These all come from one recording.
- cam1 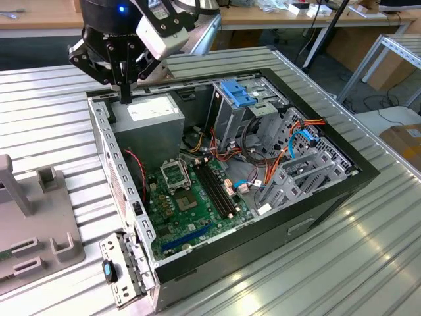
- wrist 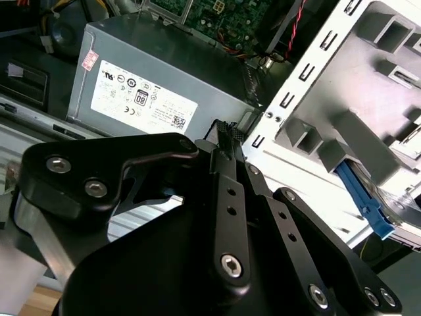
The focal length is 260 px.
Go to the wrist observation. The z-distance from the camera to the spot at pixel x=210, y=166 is 11.7 cm.
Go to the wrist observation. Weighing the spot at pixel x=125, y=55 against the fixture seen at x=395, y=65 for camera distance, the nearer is the spot at pixel x=125, y=55.
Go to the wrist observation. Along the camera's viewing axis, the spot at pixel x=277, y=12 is 23.1 cm out.
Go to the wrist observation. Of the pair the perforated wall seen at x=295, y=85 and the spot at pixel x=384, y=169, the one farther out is the spot at pixel x=384, y=169.
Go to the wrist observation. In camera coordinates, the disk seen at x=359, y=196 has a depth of 30.9 cm.
